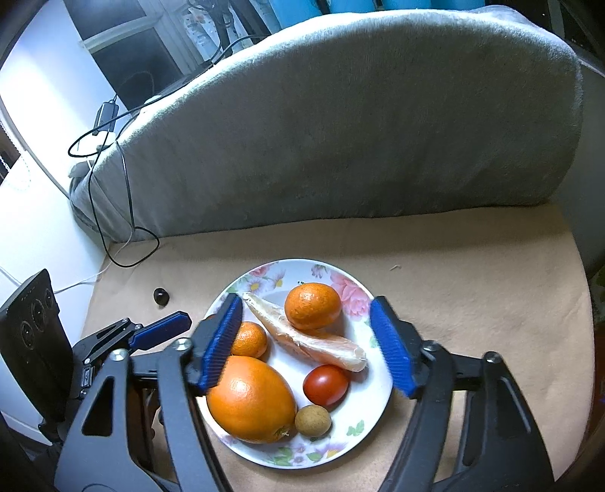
camera to the point at 499,301 distance pls
Answer in centimeters. Tell me briefly. Its depth is about 13.7 cm.
distance from camera to the small brown fruit near 313,419, in centimeters? Tell me briefly. Approximately 11.8 cm.
Estimate the distance from the camera to the floral plate near 359,427. Answer in centimeters. Tell me briefly. It's 11.1 cm away.
Looking at this photo, is the pomelo wedge near 310,342 or the point at 257,235 farther from where the picture was taken? Tell me briefly. The point at 257,235 is the more distant one.
Give the depth of the point at 268,438 relative to the camera. Answer in centimeters. Tell me briefly. It's about 11.1 cm away.
Where along the depth axis is the point at 264,97, counting from the camera, in centimeters? Tell me briefly. Estimated at 14.7 cm.
